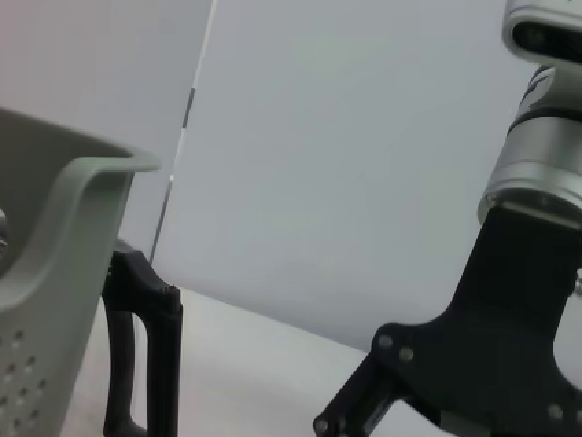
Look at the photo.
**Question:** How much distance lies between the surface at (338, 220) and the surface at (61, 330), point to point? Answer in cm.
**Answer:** 58.8 centimetres

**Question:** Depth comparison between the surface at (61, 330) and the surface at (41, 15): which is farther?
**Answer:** the surface at (41, 15)

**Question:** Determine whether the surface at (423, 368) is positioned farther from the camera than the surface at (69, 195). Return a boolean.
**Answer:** true

